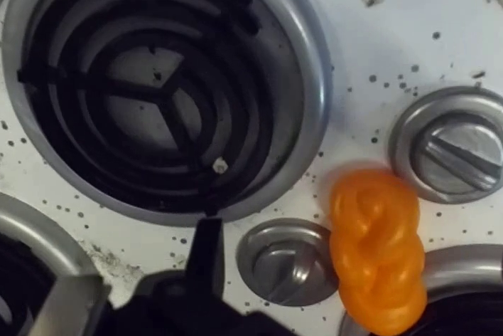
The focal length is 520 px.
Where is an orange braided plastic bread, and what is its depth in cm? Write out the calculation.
Location: (377, 252)
Edges: (330, 257), (424, 246)
Apparent size = √((424 − 330)² + (257 − 246)²) = 95 px
Actual size ≈ 4.0 cm
Distance from the camera = focal length × actual size ÷ apparent size = 520 × 4.0 ÷ 95 = 21.9 cm
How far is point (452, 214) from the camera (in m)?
0.235
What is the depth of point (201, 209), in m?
0.235
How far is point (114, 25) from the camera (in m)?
0.201
